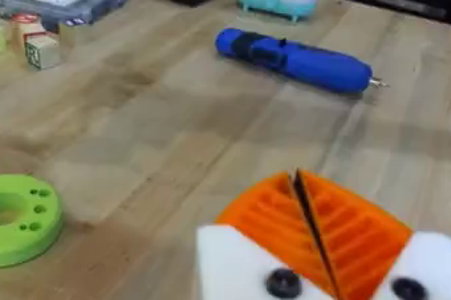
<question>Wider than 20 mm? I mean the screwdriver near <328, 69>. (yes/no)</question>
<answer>Yes.</answer>
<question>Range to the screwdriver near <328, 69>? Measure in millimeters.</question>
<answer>587</answer>
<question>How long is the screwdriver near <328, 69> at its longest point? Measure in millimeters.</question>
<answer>230</answer>
